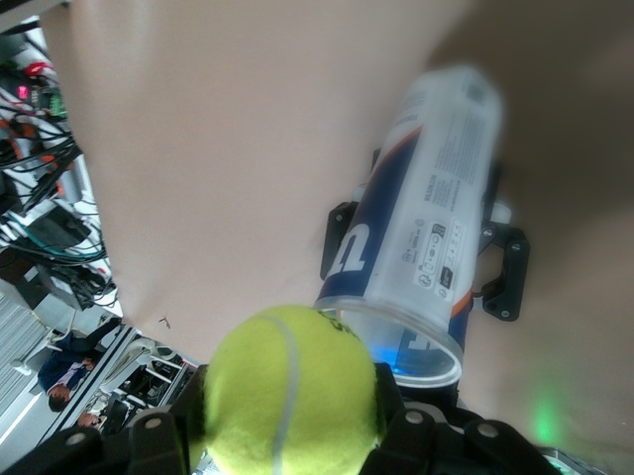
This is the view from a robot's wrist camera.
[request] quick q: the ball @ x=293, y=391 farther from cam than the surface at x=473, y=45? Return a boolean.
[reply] False
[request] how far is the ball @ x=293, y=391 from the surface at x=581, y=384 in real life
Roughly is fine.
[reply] Best guess: 585mm.
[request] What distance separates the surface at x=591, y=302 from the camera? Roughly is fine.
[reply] I'd say 406mm.
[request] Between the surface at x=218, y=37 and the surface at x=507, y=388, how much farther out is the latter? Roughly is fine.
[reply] The gap is 288mm.
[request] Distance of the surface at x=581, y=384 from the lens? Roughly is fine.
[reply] About 531mm from the camera.
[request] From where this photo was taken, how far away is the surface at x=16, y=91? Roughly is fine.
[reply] The camera is 474mm from the surface at x=16, y=91.
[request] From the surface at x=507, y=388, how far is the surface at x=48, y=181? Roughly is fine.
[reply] Around 801mm, point to point.
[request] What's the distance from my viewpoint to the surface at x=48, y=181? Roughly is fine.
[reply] It's 587mm away.
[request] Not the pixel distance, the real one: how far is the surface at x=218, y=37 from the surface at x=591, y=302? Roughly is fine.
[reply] Around 458mm, point to point.
